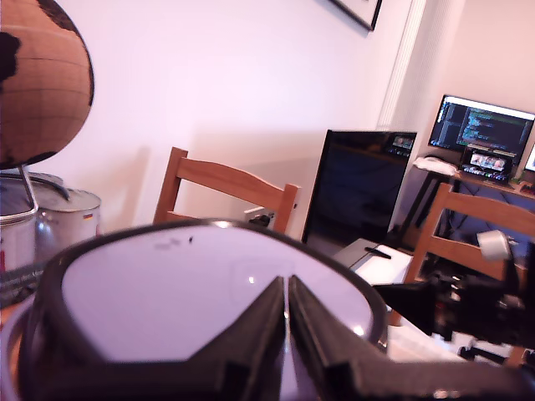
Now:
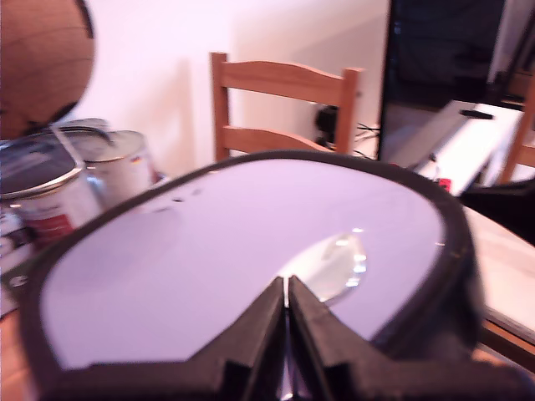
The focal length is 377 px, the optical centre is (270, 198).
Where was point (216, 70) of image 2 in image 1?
[174, 162]
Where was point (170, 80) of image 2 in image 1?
[129, 160]
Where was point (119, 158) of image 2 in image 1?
[74, 211]
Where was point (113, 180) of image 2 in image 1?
[60, 230]
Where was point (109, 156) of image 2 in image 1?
[63, 208]
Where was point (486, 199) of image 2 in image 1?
[391, 292]
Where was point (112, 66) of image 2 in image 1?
[83, 135]
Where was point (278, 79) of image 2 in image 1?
[230, 181]
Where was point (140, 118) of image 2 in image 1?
[91, 186]
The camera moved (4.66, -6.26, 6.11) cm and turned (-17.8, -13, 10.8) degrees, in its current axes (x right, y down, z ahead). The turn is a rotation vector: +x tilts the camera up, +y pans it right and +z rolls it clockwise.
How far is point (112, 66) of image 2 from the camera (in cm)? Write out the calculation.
In image 1: (83, 135)
Lens distortion: small
Corrected for the turn = (83, 135) rotated by (17.8, 13, -10.8) degrees = (150, 46)
Parallax in x = 150 − 112 = 38 px
Pixels from centre = 150 − 270 = -120 px
Depth = (focal length × move right − pixels from centre × move ahead) ÷ parallax = (377 × 4.66 − (-120) × 6.11) ÷ 38 = (1756.82 − (-733.2)) ÷ 38 = 2490.02 ÷ 38 = 65.5 cm
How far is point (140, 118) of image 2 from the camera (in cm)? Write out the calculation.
In image 1: (91, 186)
Lens distortion: small
Corrected for the turn = (91, 186) rotated by (17.8, 13, -10.8) degrees = (172, 96)
Parallax in x = 172 − 140 = 32 px
Pixels from centre = 172 − 270 = -98 px
Depth = (focal length × move right − pixels from centre × move ahead) ÷ parallax = (377 × 4.66 − (-98) × 6.11) ÷ 32 = (1756.82 − (-598.78)) ÷ 32 = 2355.6 ÷ 32 = 73.6 cm
